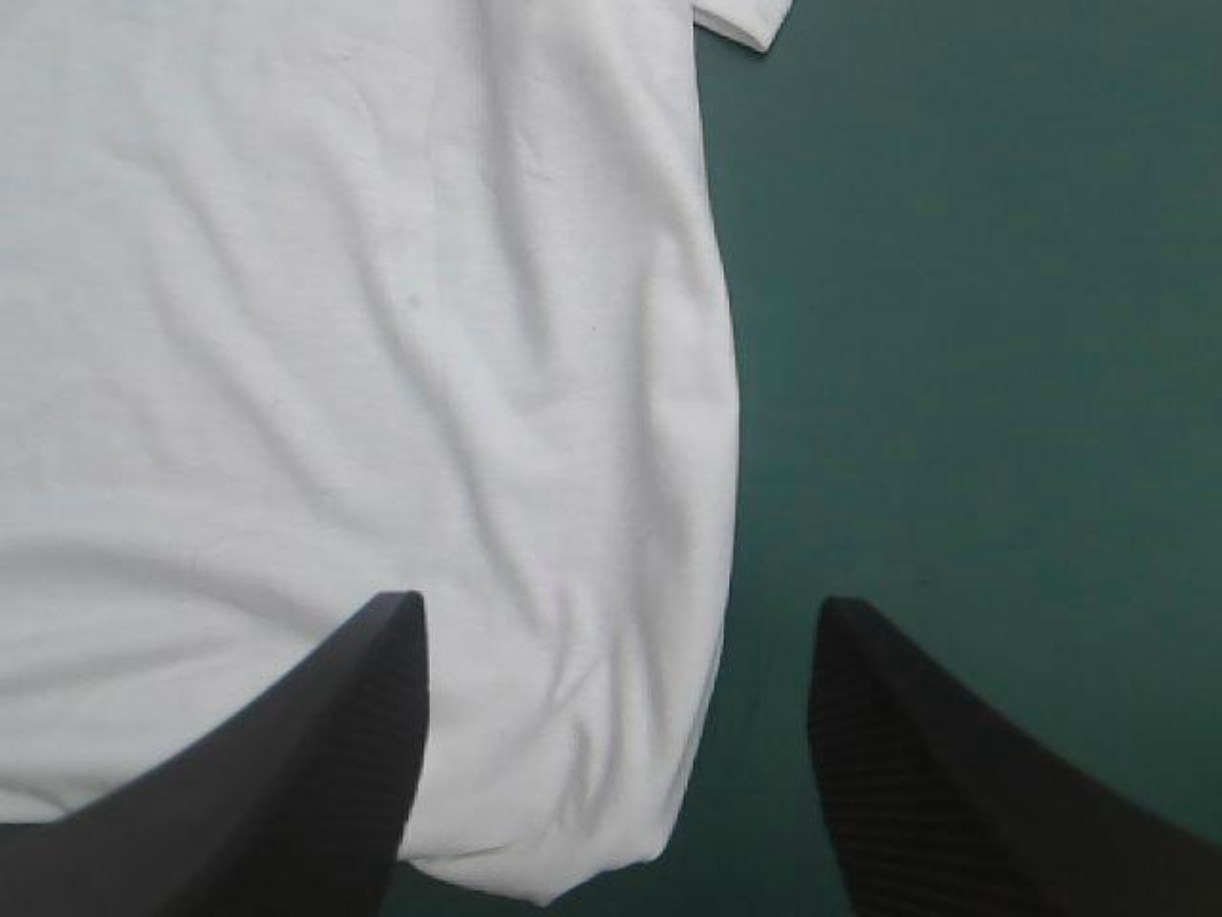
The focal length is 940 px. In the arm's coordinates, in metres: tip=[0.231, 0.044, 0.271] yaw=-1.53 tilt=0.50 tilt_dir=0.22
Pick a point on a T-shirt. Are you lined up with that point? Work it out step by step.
T-shirt: pixel (367, 310)
Where the gripper would land: (663, 590)
Gap right in the image ≈ -0.102 m
Gap up in the image ≈ 0.092 m
Image right, in the arm's axes = (cos(yaw), sin(yaw)) = (cos(-1.53), sin(-1.53)) = (0.041, -0.999)
Image up, in the arm's axes = (-sin(yaw), cos(yaw)) = (0.999, 0.041)
Move = gap right × image right + gap up × image up = -0.102 × (0.041, -0.999) + 0.092 × (0.999, 0.041) = (0.088, 0.106) m
New position = tip + move = (0.231, 0.044) + (0.088, 0.106) = (0.319, 0.150) m
Length of the move = √(0.088² + 0.106²) = 0.138 m
Lined up (within 0.02 m)? 0.138 ≥ 0.02, so no
